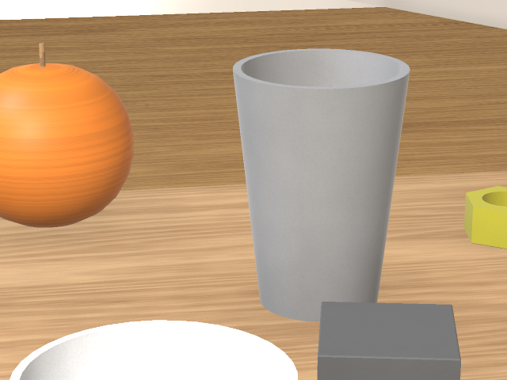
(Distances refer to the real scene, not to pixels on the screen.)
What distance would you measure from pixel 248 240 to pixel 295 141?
0.12 m

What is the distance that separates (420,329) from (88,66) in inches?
143.04

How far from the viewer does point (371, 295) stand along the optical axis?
1.774 feet

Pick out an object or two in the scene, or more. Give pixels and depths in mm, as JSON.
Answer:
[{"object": "cup", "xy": [319, 172], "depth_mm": 508}]

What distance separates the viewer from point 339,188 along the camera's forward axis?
0.51 metres

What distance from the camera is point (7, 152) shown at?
59.7cm

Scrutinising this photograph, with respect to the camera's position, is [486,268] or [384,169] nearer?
[384,169]

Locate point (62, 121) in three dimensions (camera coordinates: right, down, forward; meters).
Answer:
(-0.081, -0.029, 0.598)

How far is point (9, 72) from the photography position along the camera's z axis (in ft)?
2.04

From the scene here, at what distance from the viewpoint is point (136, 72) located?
12.905ft

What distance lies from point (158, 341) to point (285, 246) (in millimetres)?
74

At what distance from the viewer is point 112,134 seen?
0.61 meters

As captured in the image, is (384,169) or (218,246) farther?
(218,246)

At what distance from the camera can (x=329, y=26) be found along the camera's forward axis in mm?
4528

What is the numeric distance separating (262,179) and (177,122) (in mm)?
2923

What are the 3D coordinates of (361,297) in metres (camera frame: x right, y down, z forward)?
(0.041, 0.040, 0.536)

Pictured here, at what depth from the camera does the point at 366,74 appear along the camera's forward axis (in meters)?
0.55
